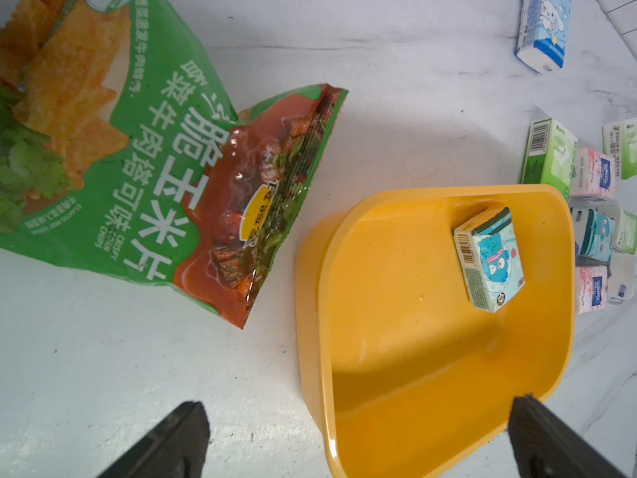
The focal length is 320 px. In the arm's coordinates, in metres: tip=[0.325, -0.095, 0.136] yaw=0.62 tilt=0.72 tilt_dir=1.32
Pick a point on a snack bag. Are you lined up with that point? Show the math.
Snack bag: at (90, 158)
Spot straight below the gripper: (249, 322)
Gap right in the picture: about -0.065 m
Gap up in the picture: about 0.074 m
Picture right, in the arm's axes = (cos(yaw), sin(yaw)) = (cos(0.62), sin(0.62)) = (0.814, 0.581)
Picture up, in the arm's axes = (-sin(yaw), cos(yaw)) = (-0.581, 0.814)
Move = gap right * picture right + gap up * picture up = -0.065 * (0.814, 0.581) + 0.074 * (-0.581, 0.814) = (-0.096, 0.022) m
Target = tip + move = (0.325, -0.095) + (-0.096, 0.022) = (0.229, -0.073) m
Length of the move = sqrt((-0.096)^2 + 0.022^2) = 0.098 m
Lined up (within 0.02 m)? 0.098 >= 0.02, so no
